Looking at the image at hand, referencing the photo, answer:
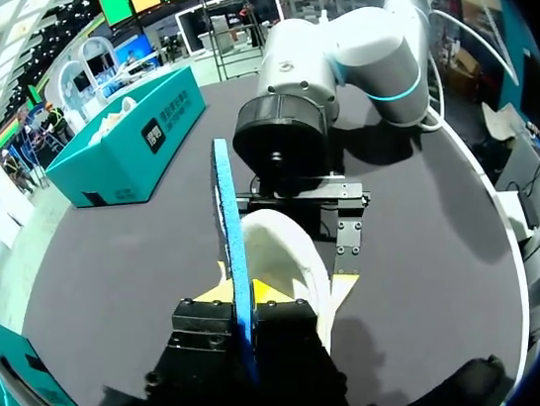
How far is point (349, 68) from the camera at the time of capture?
0.198 meters

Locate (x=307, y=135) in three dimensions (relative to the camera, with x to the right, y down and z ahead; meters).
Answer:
(0.024, -0.043, 0.128)

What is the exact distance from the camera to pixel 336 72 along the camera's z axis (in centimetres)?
21.9

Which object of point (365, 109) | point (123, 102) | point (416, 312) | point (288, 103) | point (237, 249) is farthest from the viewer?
point (123, 102)

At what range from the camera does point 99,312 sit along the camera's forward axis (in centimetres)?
19.6

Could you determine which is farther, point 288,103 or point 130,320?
point 130,320

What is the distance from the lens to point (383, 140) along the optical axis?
323 mm

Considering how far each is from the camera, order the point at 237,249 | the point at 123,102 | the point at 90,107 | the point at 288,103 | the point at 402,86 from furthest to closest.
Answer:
the point at 90,107, the point at 123,102, the point at 402,86, the point at 288,103, the point at 237,249

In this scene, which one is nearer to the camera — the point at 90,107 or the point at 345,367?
the point at 345,367

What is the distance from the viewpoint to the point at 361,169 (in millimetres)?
287

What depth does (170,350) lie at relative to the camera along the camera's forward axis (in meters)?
0.058

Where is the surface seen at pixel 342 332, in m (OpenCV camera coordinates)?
(0.070, 0.120, 0.161)

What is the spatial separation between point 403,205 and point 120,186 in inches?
17.27

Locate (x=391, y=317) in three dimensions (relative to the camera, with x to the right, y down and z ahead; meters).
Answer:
(0.121, 0.110, 0.158)

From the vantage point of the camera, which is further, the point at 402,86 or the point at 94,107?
the point at 94,107

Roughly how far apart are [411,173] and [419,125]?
0.162 meters

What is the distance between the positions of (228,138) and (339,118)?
23.0 cm

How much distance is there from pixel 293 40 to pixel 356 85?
0.331ft

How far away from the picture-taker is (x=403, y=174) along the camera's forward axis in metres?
0.267

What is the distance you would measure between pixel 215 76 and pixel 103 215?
13.002 ft

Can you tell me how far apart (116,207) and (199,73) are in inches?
186.94

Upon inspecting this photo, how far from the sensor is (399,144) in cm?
31.2

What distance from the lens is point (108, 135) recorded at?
23.0 centimetres
